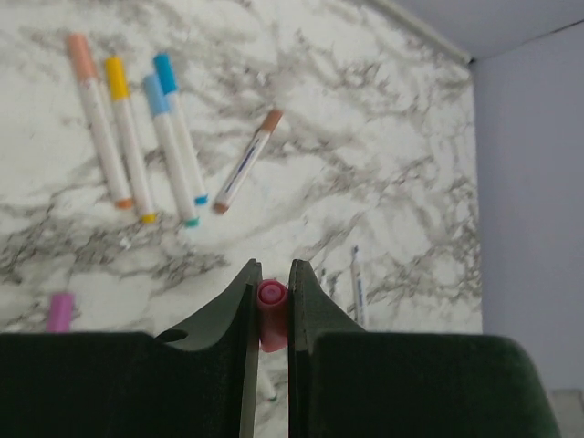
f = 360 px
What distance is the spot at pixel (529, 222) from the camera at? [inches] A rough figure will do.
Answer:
26 in
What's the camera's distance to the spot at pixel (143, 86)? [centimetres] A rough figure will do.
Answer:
28 cm
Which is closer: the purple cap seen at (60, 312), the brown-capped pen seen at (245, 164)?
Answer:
the purple cap
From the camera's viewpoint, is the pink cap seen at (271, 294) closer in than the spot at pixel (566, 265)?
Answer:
yep
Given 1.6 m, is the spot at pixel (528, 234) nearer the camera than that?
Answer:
yep
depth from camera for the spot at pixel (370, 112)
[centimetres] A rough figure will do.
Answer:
47 cm
